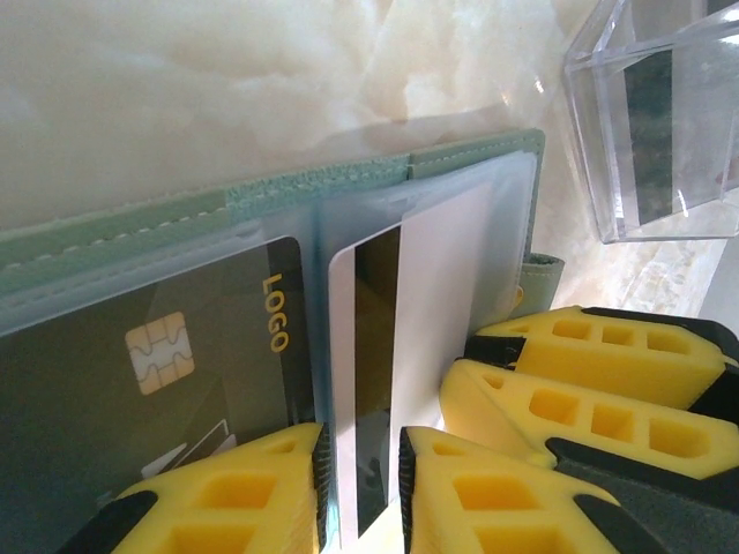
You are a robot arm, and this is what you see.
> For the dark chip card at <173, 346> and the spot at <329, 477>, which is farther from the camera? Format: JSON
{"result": "spot at <329, 477>"}
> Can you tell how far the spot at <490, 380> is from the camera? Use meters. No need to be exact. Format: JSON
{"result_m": 0.12}
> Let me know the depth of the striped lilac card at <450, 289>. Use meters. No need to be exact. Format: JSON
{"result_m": 0.11}
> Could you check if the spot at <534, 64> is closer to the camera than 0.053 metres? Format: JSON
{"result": false}
